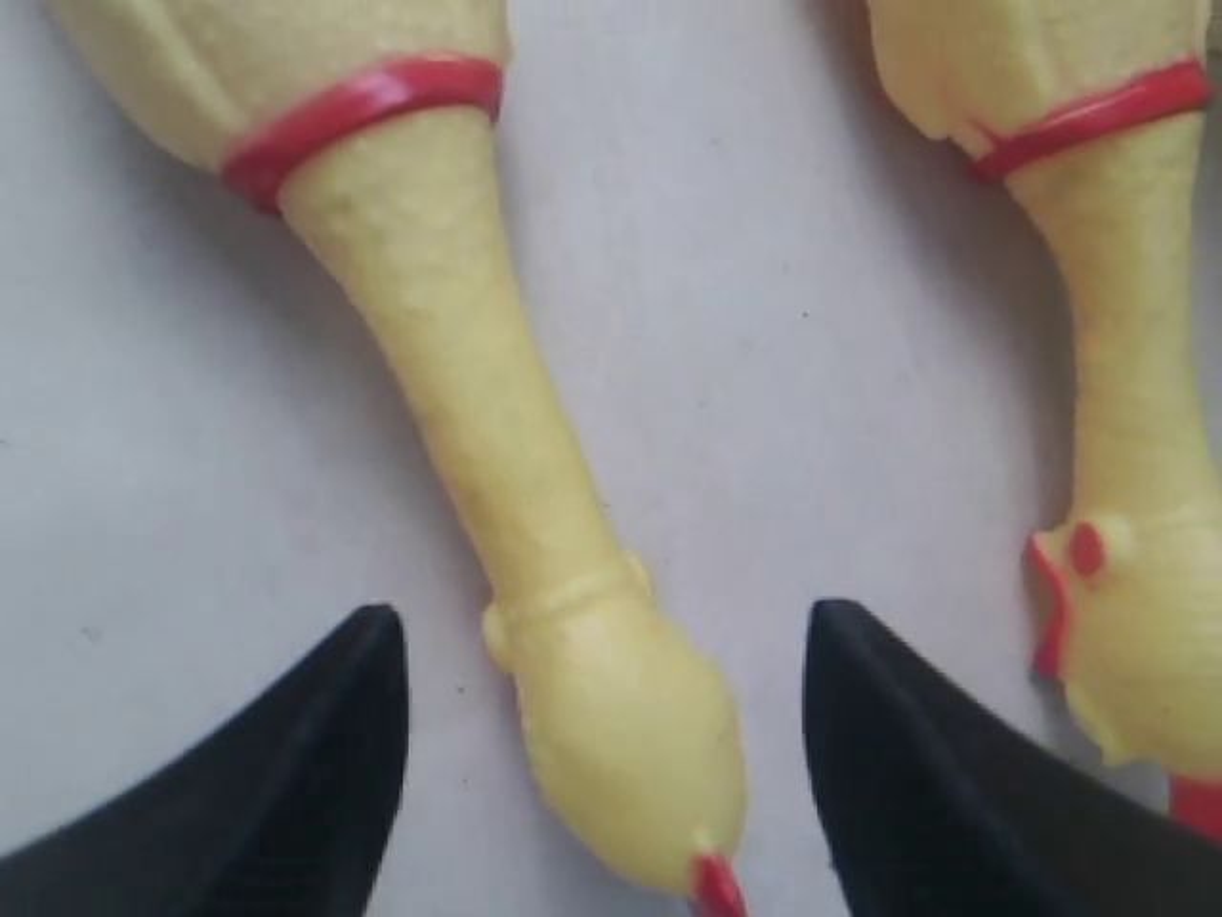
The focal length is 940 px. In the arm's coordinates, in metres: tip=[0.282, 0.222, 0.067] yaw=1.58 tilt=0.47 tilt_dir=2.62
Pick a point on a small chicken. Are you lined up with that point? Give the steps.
Small chicken: pixel (1072, 100)
Where the gripper would land: (541, 616)
Gap right in the image ≈ 0.108 m
Gap up in the image ≈ 0.101 m
Image right, in the arm's axes = (cos(yaw), sin(yaw)) = (cos(1.58), sin(1.58)) = (-0.009, 1.000)
Image up, in the arm's axes = (-sin(yaw), cos(yaw)) = (-1.000, -0.009)
Move = gap right * image right + gap up * image up = 0.108 * (-0.009, 1.000) + 0.101 * (-1.000, -0.009) = (-0.102, 0.107) m
New position = tip + move = (0.282, 0.222) + (-0.102, 0.107) = (0.180, 0.329) m
Distance to move = sqrt((-0.102)^2 + 0.107^2) = 0.148 m
Lined up (within 0.02 m)? 0.148 >= 0.02, so no
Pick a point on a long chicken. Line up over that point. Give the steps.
Long chicken: pixel (346, 113)
Where the gripper would land: (541, 616)
Gap right in the image ≈ -0.034 m
Gap up in the image ≈ 0.079 m
Image right, in the arm's axes = (cos(yaw), sin(yaw)) = (cos(1.58), sin(1.58)) = (-0.009, 1.000)
Image up, in the arm's axes = (-sin(yaw), cos(yaw)) = (-1.000, -0.009)
Move = gap right * image right + gap up * image up = -0.034 * (-0.009, 1.000) + 0.079 * (-1.000, -0.009) = (-0.079, -0.035) m
New position = tip + move = (0.282, 0.222) + (-0.079, -0.035) = (0.203, 0.187) m
Distance to move = sqrt((-0.079)^2 + (-0.035)^2) = 0.086 m
Lined up before moving (within 0.02 m)? 0.086 >= 0.02, so no
